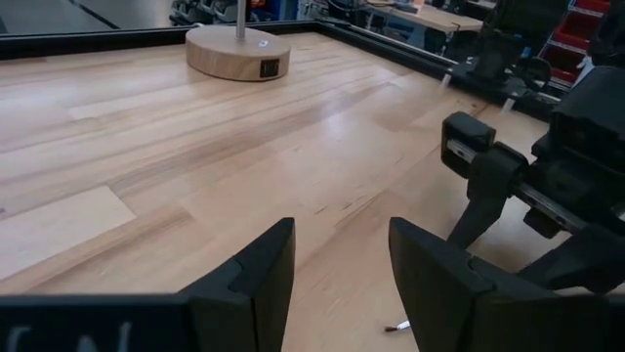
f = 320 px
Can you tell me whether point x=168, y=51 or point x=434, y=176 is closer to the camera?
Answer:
point x=434, y=176
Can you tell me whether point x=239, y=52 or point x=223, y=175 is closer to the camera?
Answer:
point x=223, y=175
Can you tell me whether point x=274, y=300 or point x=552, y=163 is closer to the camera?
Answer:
point x=274, y=300
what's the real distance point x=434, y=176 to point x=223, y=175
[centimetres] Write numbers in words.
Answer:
nineteen centimetres
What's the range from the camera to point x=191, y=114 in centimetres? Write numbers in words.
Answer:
thirty-one centimetres
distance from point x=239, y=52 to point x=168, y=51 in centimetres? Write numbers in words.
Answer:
twelve centimetres
